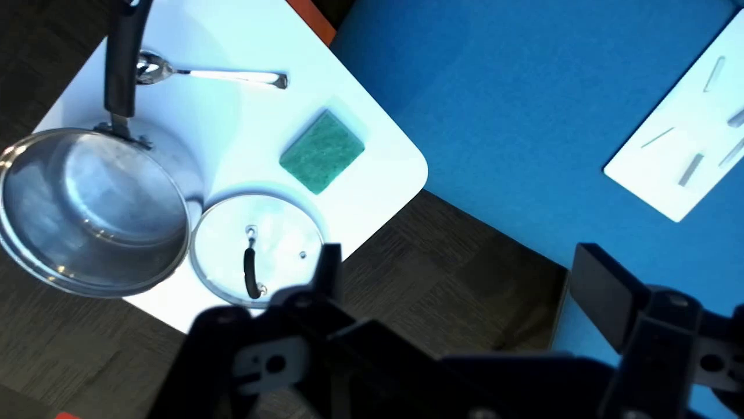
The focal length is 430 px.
If the robot picked up the sponge at 326,147, it would carry it to the spoon at 156,68 by moving it to the left in the frame.
direction to move the silver pot at 102,187 to reach the sponge at 326,147, left or right: right
In this photo, the way the silver pot at 102,187 must go, left or right, to reach the lid at 254,222 is right.
Toward the sponge at 326,147, the spoon at 156,68 must move in the image in this vertical direction: down.
